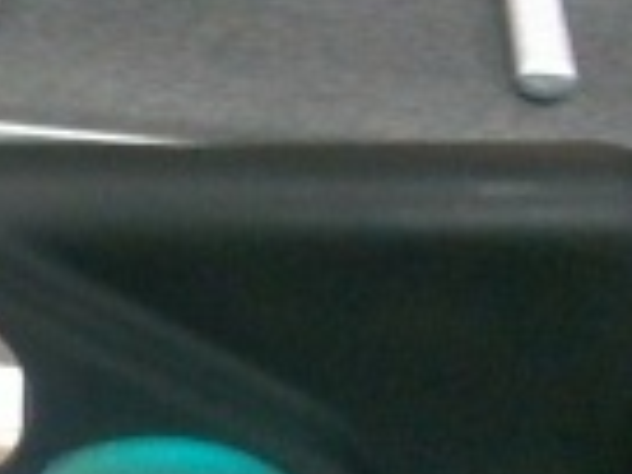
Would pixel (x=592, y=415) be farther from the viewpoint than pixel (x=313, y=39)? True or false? False
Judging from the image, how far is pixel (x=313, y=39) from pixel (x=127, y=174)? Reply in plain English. ~139.0 cm
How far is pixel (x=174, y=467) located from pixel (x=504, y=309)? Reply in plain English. About 2.7 cm, straight-line.
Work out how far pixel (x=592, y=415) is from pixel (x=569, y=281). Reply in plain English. About 1.2 cm.
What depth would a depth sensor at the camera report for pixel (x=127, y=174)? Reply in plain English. Depth: 7.2 cm.
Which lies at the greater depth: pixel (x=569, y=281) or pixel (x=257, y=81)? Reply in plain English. Pixel (x=257, y=81).
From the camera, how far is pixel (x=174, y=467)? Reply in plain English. Depth: 7.7 cm.
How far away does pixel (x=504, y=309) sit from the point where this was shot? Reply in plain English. About 7.8 cm.
